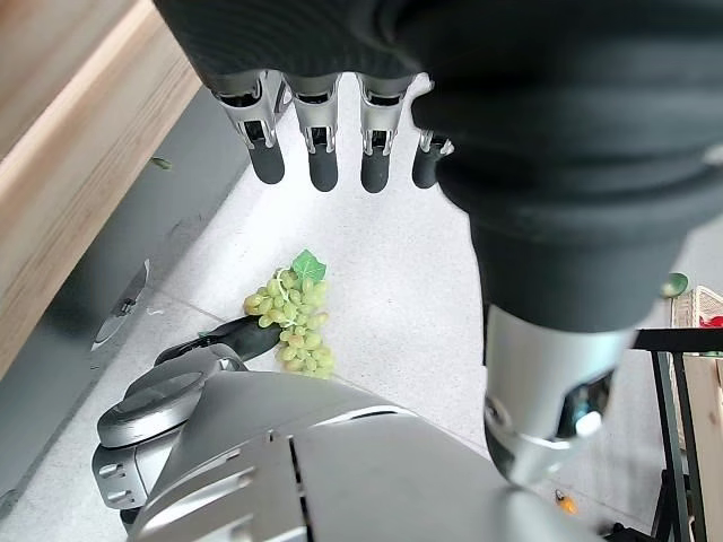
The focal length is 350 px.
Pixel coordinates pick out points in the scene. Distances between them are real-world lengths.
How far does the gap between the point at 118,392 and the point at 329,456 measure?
2.082ft

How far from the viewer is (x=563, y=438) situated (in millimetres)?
77

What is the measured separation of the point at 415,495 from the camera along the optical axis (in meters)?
0.100

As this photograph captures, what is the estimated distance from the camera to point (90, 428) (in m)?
0.570

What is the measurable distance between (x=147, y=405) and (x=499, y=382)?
0.751 ft

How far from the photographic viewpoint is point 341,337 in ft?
2.655

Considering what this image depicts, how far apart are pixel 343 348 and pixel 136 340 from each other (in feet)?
1.304

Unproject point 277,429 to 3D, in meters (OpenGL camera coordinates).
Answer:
(-0.037, -0.057, -0.144)

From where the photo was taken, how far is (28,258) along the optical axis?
0.459 ft

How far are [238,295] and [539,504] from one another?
692mm

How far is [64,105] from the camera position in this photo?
11.9 centimetres

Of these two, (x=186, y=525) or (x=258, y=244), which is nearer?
(x=186, y=525)

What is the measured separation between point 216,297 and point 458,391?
25.72 inches

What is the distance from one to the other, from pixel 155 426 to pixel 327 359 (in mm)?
557

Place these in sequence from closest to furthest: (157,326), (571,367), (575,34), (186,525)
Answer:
1. (575,34)
2. (571,367)
3. (186,525)
4. (157,326)

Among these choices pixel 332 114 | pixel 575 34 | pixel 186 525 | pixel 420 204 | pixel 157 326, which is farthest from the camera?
pixel 420 204

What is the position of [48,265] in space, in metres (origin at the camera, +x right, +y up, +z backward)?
(-0.143, 0.011, -0.158)

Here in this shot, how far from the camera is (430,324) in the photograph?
0.946 metres

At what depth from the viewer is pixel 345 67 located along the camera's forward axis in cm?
7.6

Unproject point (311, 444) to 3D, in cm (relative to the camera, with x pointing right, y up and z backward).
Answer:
(-2.1, -5.6, -12.9)

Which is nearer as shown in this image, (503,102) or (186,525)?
(503,102)

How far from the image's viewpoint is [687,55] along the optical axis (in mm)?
40

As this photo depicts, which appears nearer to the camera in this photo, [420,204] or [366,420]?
[366,420]
